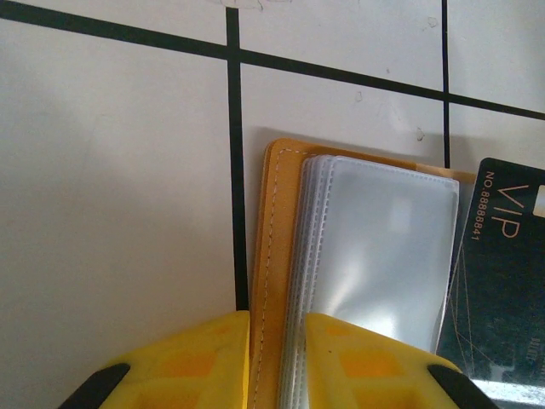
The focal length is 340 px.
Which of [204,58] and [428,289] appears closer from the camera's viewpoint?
[204,58]

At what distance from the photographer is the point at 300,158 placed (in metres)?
0.101

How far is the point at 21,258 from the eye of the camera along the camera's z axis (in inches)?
2.77

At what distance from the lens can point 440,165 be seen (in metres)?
0.142

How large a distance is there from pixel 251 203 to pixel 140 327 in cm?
4.3

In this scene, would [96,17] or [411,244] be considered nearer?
[96,17]

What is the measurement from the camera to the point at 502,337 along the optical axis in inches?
4.75

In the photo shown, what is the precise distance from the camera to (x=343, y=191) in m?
0.097

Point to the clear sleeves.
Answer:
[379, 247]

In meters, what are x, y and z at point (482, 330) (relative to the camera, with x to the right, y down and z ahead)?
(0.076, 0.045, 0.120)

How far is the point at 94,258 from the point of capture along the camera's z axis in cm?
7.7

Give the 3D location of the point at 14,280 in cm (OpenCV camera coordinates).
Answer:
(-5.4, 1.6, 7.0)

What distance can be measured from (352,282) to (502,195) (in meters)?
0.065

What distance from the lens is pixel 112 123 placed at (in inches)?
3.10

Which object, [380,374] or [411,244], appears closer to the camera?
[380,374]

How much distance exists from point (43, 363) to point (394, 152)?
0.124 m

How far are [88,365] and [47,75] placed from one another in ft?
0.215

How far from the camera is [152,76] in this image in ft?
0.272
